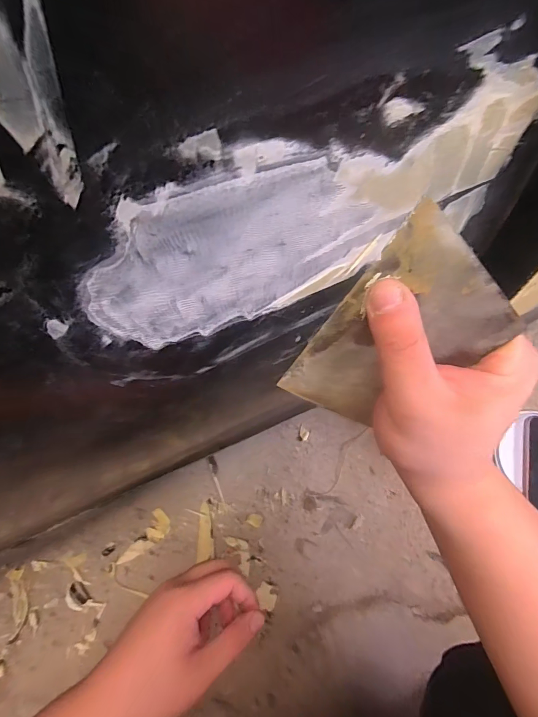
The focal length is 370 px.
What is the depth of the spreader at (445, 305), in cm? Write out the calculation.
Opposite edges: (436, 203), (286, 391)
Physical size ≈ 12.7 cm
Apparent size = √((436 − 286)² + (391 − 203)²) = 241 px
Distance = focal length × physical size ÷ apparent size = 370 × 12.7 ÷ 241 = 19.5 cm
